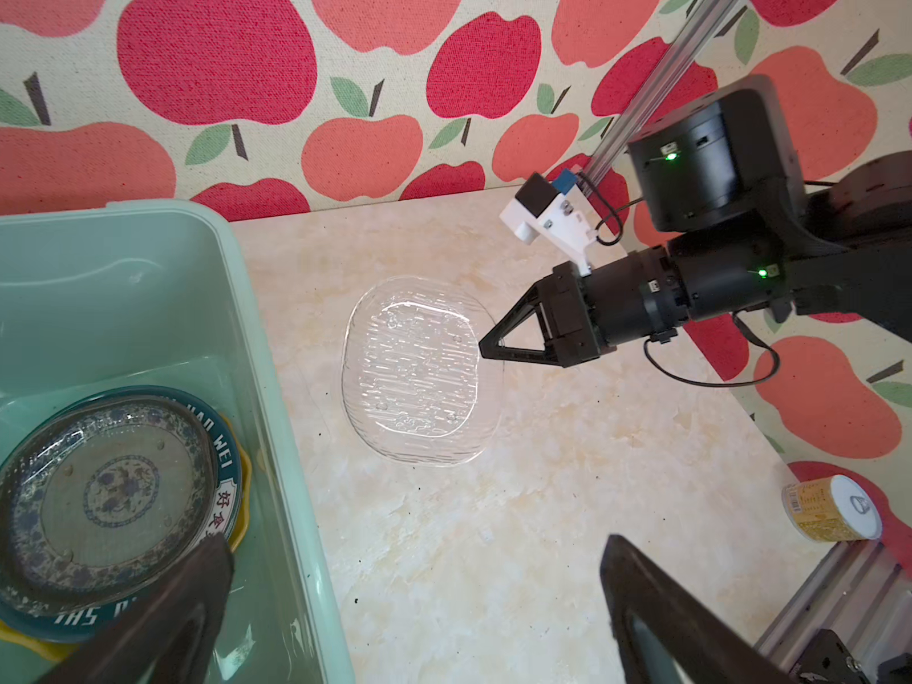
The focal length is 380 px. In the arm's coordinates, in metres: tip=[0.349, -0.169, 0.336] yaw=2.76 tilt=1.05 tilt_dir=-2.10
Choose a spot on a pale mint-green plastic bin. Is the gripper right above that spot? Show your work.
Pale mint-green plastic bin: pixel (29, 311)
Going straight down, the gripper lands at: (328, 586)
Offset right in the image ~ -0.252 m
Offset up in the image ~ 0.169 m
Image right, in the arm's axes = (cos(yaw), sin(yaw)) = (cos(2.76), sin(2.76)) = (-0.928, 0.372)
Image up, in the arm's axes = (-sin(yaw), cos(yaw)) = (-0.372, -0.928)
Move = offset right * image right + offset up * image up = -0.252 * (-0.928, 0.372) + 0.169 * (-0.372, -0.928) = (0.171, -0.251) m
Goal = tip + move = (0.349, -0.169) + (0.171, -0.251) = (0.520, -0.420) m
Distance to move = sqrt(0.171**2 + (-0.251)**2) = 0.304 m
Lined up (within 0.02 m)? 0.304 >= 0.02, so no
